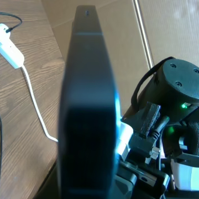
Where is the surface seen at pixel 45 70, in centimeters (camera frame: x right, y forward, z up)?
(-24.8, 80.0, 13.3)

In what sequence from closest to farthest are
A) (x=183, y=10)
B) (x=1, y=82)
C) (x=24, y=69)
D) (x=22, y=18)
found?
(x=1, y=82), (x=24, y=69), (x=22, y=18), (x=183, y=10)

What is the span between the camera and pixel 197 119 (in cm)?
23.9

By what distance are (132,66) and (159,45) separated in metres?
0.15

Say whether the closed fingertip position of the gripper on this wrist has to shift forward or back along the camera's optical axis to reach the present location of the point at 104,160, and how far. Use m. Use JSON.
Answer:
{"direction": "back", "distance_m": 0.043}

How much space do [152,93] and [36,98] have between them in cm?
57.1

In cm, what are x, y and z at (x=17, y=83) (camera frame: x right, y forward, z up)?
(-29.3, 60.7, 5.6)

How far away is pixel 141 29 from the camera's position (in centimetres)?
90.2

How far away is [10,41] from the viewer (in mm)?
584

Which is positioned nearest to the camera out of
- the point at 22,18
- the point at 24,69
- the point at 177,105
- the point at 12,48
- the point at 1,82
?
the point at 177,105

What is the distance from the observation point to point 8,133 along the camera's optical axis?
0.52 metres

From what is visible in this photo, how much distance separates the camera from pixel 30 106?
2.134 feet

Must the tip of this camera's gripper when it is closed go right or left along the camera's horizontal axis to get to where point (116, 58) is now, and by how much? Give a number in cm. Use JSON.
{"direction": "right", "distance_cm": 10.2}

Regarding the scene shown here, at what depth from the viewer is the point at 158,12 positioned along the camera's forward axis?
86.9 centimetres

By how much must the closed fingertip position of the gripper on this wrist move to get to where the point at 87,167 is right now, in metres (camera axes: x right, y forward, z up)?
(0.011, -0.042, 0.014)

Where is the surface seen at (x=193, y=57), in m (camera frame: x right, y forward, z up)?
(0.442, 0.926, 0.200)

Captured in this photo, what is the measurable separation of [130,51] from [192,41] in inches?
10.83

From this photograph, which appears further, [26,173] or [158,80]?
[26,173]

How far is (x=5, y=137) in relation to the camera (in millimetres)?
509

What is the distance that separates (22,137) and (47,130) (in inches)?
5.75

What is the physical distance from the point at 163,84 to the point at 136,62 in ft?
2.60

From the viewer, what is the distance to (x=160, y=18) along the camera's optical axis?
0.88 m

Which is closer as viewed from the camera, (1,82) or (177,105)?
(177,105)

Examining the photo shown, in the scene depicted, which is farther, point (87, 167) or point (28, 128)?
point (28, 128)

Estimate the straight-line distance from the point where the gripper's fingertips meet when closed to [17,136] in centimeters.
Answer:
53.5

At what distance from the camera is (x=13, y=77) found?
59.2 cm

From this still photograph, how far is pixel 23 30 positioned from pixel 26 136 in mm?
437
